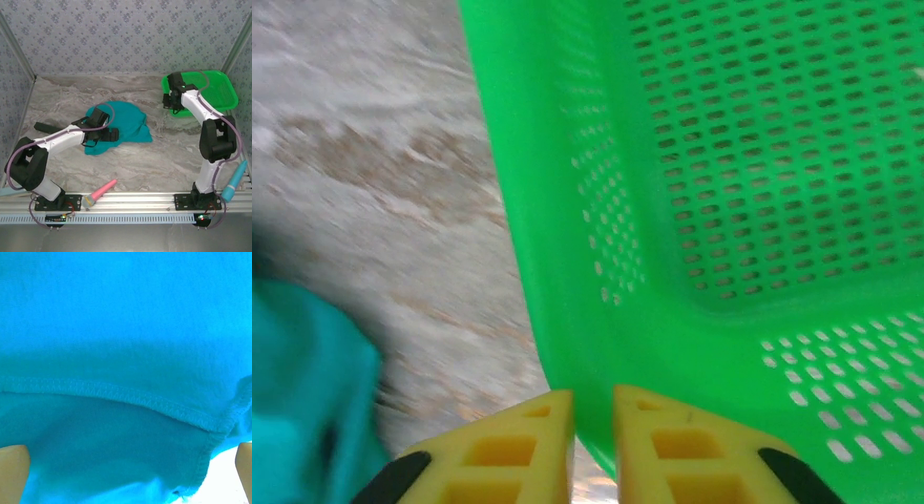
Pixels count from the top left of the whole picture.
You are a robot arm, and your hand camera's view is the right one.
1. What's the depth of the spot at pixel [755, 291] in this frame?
The camera is 18.0 cm from the spot at pixel [755, 291].
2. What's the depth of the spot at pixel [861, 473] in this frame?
The camera is 10.7 cm from the spot at pixel [861, 473].
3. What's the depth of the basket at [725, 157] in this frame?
The camera is 17.6 cm from the basket at [725, 157].
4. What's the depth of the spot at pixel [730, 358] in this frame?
The camera is 15.5 cm from the spot at pixel [730, 358].
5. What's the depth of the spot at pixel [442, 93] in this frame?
The camera is 19.7 cm from the spot at pixel [442, 93].
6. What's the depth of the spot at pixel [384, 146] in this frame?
The camera is 20.0 cm from the spot at pixel [384, 146].
